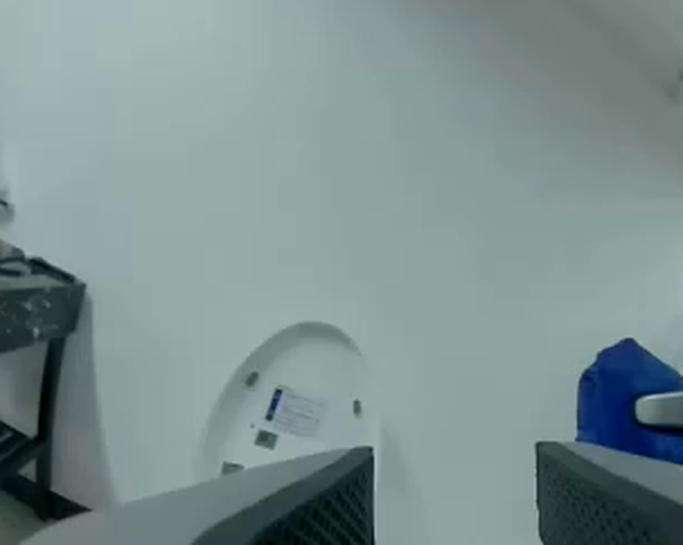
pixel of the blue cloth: (632, 386)
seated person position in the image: not in frame
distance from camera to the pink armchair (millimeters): not in frame
